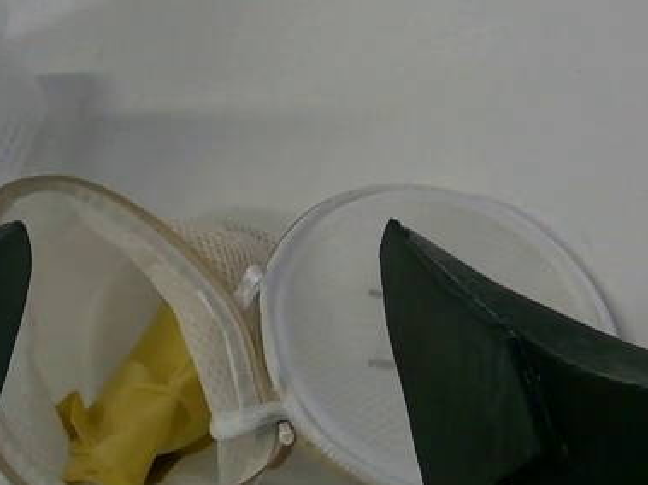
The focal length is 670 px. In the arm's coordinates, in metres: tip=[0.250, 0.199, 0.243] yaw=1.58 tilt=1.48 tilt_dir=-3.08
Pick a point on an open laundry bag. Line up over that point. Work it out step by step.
Open laundry bag: pixel (76, 299)
Going straight down, the gripper lands at: (470, 433)
Gap right in the picture ~ -0.212 m
Gap up in the picture ~ 0.090 m
Picture right, in the arm's axes = (cos(yaw), sin(yaw)) = (cos(1.58), sin(1.58)) = (-0.009, 1.000)
Picture up, in the arm's axes = (-sin(yaw), cos(yaw)) = (-1.000, -0.009)
Move = gap right * picture right + gap up * picture up = -0.212 * (-0.009, 1.000) + 0.090 * (-1.000, -0.009) = (-0.088, -0.213) m
Target = tip + move = (0.250, 0.199) + (-0.088, -0.213) = (0.162, -0.014) m
Length of the move = sqrt((-0.088)**2 + (-0.213)**2) = 0.230 m
Lined up before the move (within 0.02 m)? 0.230 >= 0.02, so no
